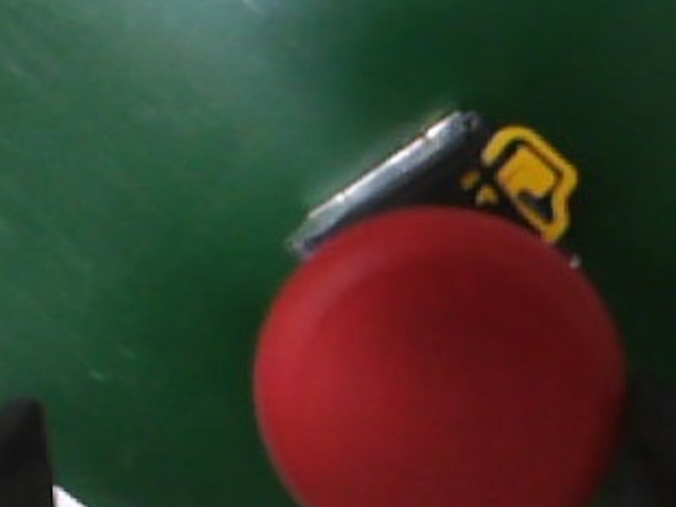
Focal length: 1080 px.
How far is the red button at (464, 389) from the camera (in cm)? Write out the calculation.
Physical size ~ 3.9 cm
Endpoints: (255, 389), (622, 389)
Size in the image = 622 - 255 = 367 px
Depth = focal length * physical size / size in the image = 1080 * 3.9 / 367 = 11.5 cm
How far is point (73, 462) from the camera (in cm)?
19.4
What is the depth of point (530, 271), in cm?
11.5
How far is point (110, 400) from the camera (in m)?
0.191
